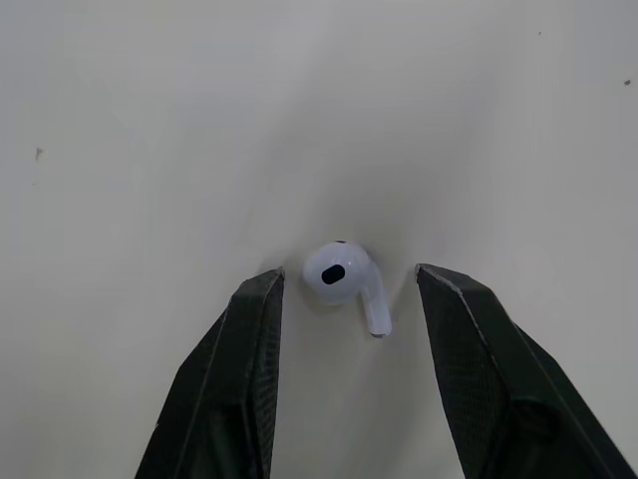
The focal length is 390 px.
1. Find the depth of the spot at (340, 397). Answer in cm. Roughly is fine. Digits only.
11
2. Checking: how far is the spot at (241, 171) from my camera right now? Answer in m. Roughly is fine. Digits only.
0.10
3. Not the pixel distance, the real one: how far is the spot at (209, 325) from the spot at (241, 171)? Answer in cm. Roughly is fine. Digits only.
4
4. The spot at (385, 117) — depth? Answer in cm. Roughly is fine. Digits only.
10
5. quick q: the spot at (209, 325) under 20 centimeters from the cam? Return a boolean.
true
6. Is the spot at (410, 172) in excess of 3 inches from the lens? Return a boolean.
true
